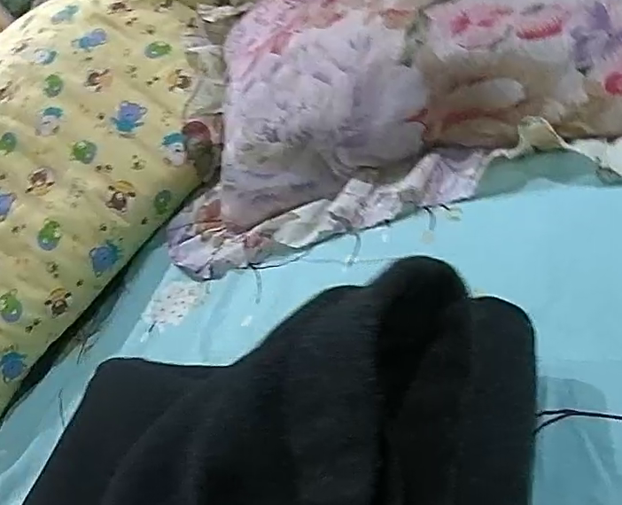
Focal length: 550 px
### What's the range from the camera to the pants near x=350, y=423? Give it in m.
0.125 meters

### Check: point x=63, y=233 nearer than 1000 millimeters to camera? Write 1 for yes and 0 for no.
1

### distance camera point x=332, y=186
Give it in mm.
404 millimeters

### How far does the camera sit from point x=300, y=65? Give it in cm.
39.9 centimeters

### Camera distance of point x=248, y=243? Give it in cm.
41.1 centimeters

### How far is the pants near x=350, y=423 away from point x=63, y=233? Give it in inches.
17.1 inches

